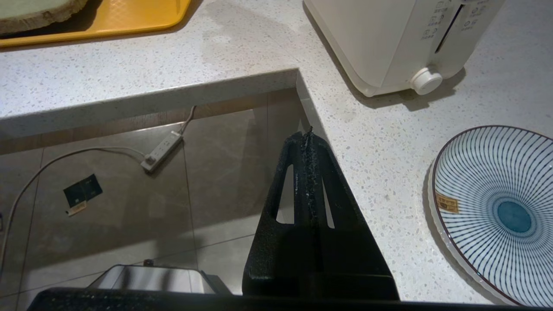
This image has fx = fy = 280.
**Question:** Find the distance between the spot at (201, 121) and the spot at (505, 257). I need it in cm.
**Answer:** 128.4 centimetres

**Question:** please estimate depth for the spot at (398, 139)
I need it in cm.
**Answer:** 31.7 centimetres

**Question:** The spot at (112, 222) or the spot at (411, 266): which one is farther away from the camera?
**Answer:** the spot at (112, 222)

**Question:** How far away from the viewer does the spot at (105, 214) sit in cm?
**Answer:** 112.2 centimetres

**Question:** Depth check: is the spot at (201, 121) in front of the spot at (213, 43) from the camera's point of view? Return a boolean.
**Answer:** false

